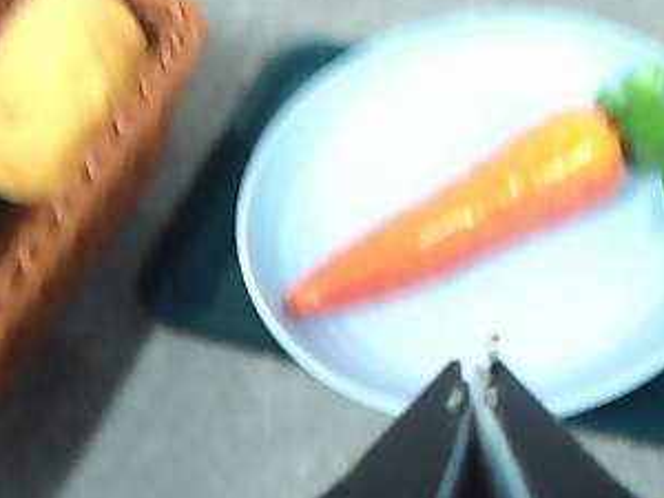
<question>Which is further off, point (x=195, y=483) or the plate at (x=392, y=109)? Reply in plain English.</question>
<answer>The plate at (x=392, y=109) is deeper.</answer>
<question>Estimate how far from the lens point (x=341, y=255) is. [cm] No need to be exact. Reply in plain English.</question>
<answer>Roughly 38 centimeters.</answer>
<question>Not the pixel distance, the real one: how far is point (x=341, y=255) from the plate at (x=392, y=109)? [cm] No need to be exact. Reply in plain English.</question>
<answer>Roughly 9 centimeters.</answer>
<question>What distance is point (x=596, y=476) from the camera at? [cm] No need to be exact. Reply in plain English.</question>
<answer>Roughly 10 centimeters from the viewpoint.</answer>
